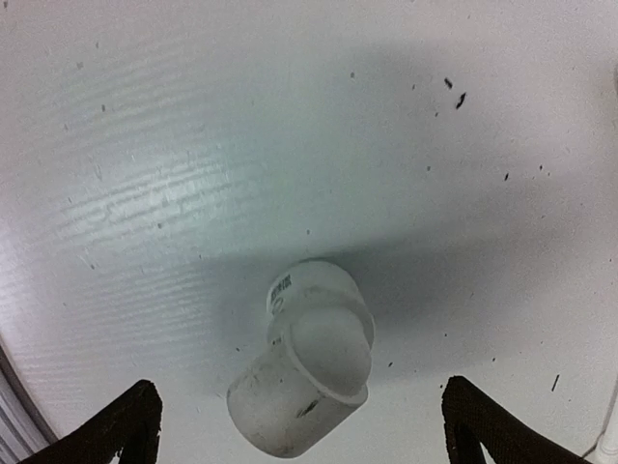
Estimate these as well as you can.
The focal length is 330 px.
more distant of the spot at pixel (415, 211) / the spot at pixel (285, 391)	spot at pixel (415, 211)
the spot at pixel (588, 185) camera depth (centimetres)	13.1
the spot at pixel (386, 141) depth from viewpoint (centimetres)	12.0
